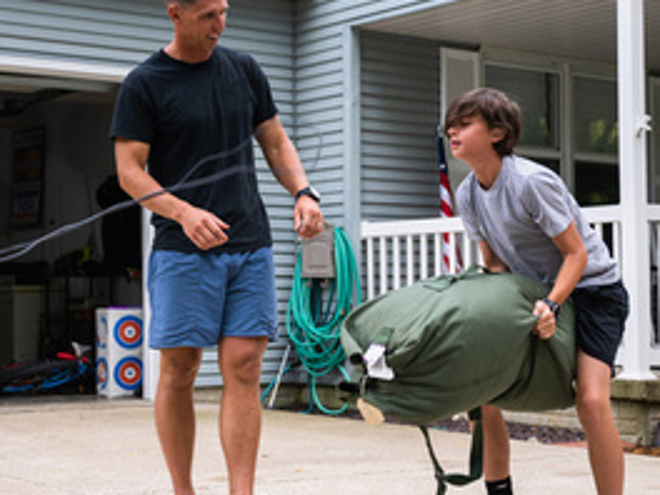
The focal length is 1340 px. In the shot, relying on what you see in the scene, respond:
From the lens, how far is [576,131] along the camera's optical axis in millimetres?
11919

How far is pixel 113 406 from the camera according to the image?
9.63 meters

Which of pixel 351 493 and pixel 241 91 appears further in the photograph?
pixel 351 493

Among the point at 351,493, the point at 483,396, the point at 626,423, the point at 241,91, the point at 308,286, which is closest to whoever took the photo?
the point at 483,396

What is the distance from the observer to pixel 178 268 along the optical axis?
4.32 meters

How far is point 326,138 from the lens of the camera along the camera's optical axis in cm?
1052

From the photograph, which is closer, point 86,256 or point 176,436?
point 176,436

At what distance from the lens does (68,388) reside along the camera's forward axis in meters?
10.9

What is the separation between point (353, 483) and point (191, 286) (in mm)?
1944

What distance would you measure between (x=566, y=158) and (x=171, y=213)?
8.07 metres

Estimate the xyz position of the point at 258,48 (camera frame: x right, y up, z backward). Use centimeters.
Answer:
(-56, 156, -1048)

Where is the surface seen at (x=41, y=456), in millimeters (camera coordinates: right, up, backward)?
(-1464, -1057, -6771)

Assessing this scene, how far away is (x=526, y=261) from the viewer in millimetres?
4124

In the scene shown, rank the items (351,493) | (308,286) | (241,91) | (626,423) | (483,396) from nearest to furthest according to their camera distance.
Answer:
(483,396) < (241,91) < (351,493) < (626,423) < (308,286)

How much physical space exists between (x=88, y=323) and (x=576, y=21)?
4.85m

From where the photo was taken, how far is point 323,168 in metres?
10.5

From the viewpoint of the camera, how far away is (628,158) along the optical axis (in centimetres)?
818

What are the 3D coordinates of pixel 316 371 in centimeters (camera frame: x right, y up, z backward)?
(-11, -92, -999)

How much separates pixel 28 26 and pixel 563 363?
6.28m

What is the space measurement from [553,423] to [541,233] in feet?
15.0

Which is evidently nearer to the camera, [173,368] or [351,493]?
[173,368]

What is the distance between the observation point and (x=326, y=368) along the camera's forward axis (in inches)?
392

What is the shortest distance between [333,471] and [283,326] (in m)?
4.01
